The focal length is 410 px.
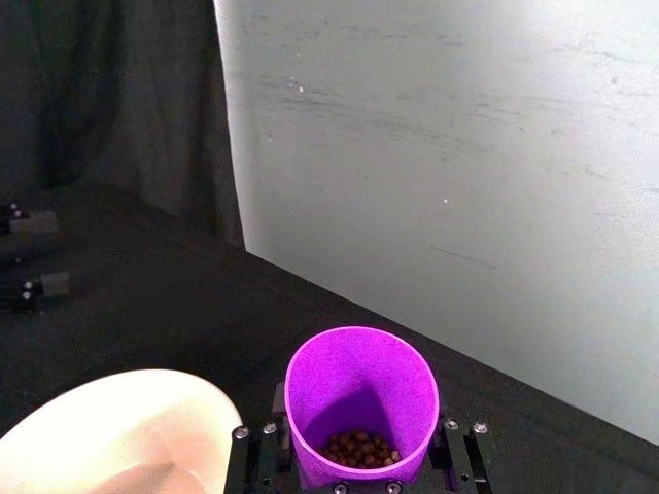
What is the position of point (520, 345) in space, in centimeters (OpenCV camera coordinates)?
(32.8, 16.7, 68.9)

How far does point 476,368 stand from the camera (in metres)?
0.389

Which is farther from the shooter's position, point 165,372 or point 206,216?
point 206,216

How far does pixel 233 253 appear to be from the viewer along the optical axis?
563 millimetres

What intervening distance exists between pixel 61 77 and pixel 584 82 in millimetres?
834

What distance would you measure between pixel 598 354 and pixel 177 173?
0.849m

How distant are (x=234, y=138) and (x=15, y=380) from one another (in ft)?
2.268

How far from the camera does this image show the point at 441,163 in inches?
26.04

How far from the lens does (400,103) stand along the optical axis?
66.9 centimetres

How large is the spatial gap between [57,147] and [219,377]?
2.090ft

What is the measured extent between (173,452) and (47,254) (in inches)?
15.90

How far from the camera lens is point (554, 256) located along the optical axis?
0.605m

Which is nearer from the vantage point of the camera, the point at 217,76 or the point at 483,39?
the point at 483,39

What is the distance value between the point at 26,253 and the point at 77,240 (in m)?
0.063

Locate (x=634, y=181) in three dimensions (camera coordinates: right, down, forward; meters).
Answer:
(0.392, -0.085, 0.515)

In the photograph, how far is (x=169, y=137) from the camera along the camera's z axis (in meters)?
0.838

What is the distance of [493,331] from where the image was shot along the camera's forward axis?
2.334ft

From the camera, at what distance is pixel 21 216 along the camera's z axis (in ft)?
1.159

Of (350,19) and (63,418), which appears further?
(350,19)

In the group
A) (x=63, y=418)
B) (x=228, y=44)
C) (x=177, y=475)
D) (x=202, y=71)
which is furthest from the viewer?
(x=228, y=44)

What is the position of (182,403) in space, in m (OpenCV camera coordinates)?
(-0.097, 0.105, 0.269)

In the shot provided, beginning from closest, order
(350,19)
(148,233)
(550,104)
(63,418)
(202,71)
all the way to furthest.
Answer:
(63,418), (550,104), (148,233), (350,19), (202,71)

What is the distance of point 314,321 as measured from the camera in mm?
442
